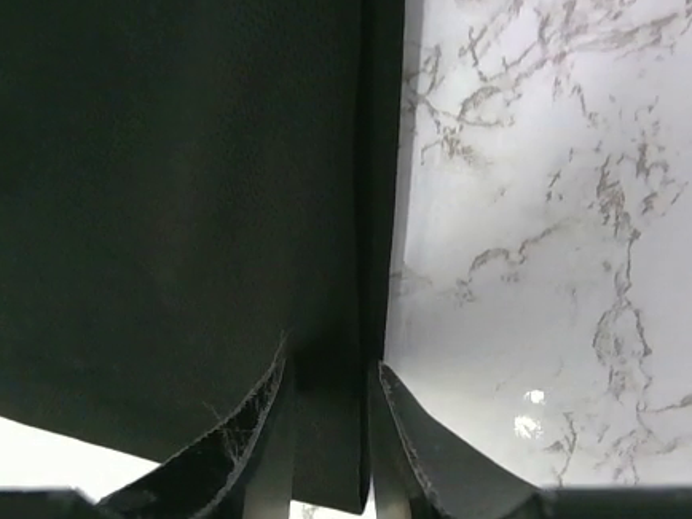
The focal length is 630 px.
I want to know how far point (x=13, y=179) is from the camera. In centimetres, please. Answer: I'd estimate 17.9 cm.
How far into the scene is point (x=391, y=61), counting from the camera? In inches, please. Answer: Looks like 5.1 in.
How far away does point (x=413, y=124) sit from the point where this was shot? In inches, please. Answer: 5.3 in, roughly.
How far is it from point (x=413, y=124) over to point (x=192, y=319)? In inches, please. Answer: About 3.3 in, straight-line.
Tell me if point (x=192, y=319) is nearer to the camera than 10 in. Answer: yes
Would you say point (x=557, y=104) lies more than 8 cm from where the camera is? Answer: yes
